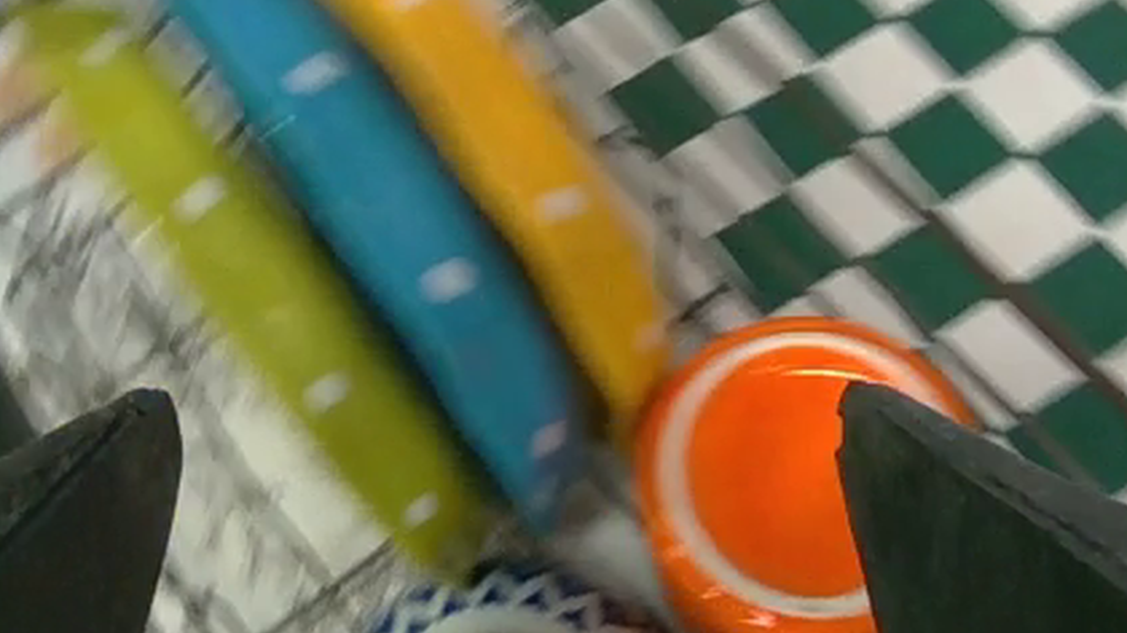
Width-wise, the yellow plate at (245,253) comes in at 2.6 centimeters.
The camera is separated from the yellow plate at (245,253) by 23.6 centimeters.
